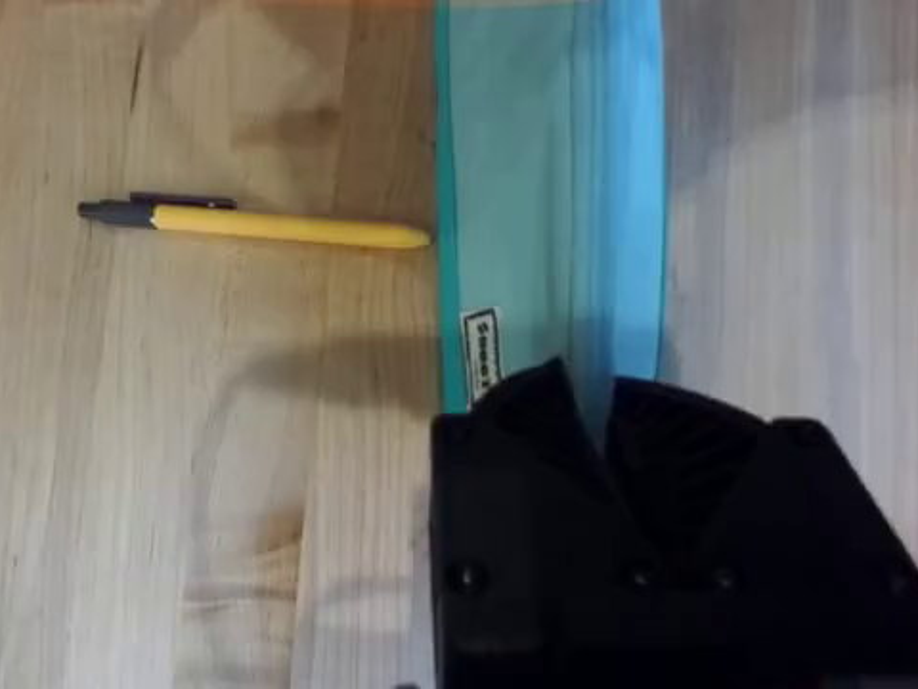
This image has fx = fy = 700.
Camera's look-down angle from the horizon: 84 degrees
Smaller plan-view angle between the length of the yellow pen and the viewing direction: 89 degrees
